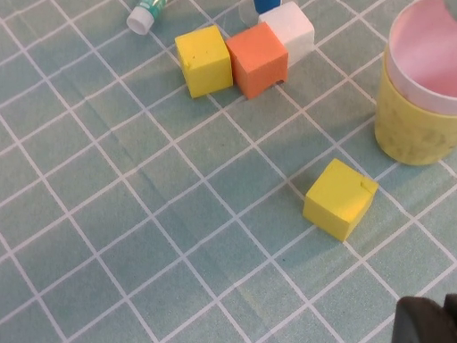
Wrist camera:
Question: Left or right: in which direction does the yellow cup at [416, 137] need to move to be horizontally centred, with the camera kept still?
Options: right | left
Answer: left

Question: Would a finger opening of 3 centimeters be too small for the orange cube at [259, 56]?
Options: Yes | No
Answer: Yes

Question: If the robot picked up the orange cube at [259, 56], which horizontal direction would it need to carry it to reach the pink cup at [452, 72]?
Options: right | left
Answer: right

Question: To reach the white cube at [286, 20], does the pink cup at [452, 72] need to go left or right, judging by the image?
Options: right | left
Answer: left

